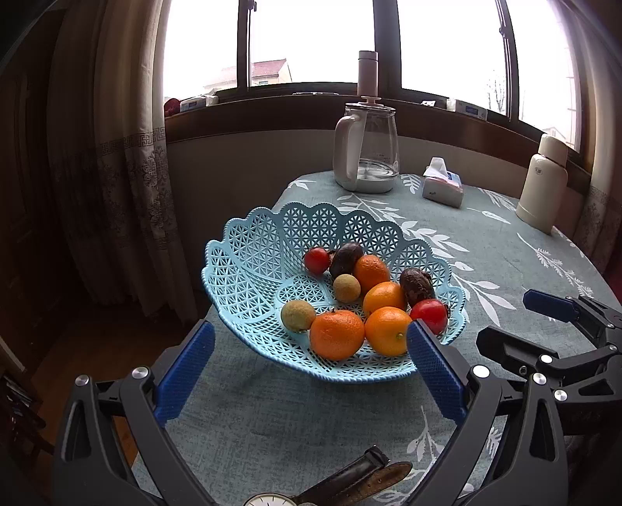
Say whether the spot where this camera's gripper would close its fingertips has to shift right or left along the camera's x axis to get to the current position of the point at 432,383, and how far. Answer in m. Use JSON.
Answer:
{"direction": "right", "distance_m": 0.050}

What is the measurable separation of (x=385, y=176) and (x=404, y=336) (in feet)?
1.368

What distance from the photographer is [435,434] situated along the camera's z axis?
0.379 ft

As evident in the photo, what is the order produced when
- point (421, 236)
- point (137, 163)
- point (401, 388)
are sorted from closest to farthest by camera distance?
point (401, 388) → point (421, 236) → point (137, 163)

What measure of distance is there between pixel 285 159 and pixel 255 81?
38.3 cm

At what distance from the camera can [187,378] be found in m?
0.079

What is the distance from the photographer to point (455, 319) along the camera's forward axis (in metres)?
0.153

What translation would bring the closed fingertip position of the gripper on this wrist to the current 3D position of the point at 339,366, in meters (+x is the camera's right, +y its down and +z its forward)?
(0.021, 0.041, 0.020)

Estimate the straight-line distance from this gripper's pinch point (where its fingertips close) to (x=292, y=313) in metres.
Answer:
0.047

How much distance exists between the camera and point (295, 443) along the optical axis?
0.115 meters

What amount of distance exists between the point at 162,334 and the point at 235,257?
1.068 metres

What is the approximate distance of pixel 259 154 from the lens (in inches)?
29.06

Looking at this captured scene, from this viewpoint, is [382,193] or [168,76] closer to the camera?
[382,193]

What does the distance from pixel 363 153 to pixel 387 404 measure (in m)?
0.462

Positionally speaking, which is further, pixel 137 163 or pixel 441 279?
pixel 137 163

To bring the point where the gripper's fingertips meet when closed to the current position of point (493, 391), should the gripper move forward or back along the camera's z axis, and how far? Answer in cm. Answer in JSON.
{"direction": "back", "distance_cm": 8.0}

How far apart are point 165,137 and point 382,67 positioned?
82.3 cm

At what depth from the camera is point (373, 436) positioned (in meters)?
0.120

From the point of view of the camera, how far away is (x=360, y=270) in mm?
220

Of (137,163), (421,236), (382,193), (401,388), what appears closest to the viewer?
(401,388)

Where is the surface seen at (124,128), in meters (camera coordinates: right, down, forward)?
(-0.687, -0.473, 0.595)

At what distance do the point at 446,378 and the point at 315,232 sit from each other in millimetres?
222

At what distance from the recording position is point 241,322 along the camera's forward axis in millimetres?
154

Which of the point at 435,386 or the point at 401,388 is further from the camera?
the point at 401,388

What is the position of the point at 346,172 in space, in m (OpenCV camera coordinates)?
(0.072, -0.160, 0.439)

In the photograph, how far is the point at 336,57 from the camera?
0.645m

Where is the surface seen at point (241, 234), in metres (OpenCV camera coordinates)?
(-0.065, -0.020, 0.221)
